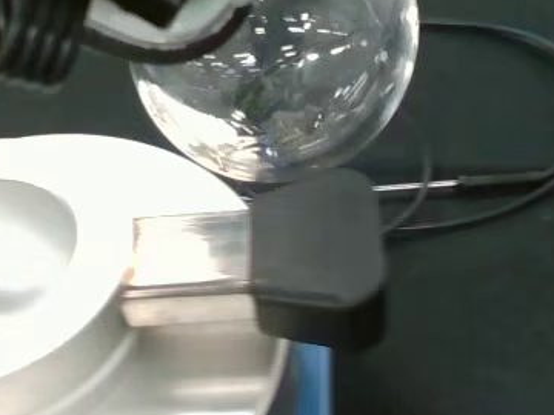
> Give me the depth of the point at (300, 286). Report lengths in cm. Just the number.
20.4
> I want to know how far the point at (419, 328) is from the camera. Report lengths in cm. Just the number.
34.1
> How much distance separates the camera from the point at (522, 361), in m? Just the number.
0.328
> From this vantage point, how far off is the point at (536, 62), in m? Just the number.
0.440
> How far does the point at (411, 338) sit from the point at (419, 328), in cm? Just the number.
0.6
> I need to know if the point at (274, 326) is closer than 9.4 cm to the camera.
No.
